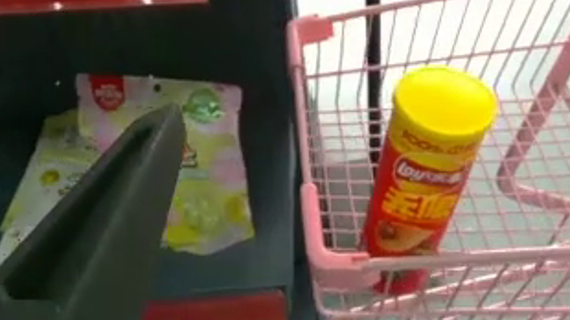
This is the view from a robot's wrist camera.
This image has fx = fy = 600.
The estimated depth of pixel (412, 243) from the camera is 46.4 cm.
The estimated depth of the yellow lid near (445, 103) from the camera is 38.8 cm.
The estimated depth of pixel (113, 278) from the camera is 9.1 cm.
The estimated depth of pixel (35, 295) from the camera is 8.5 cm.
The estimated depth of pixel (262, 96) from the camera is 82.4 cm.
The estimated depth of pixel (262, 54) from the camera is 77.5 cm.
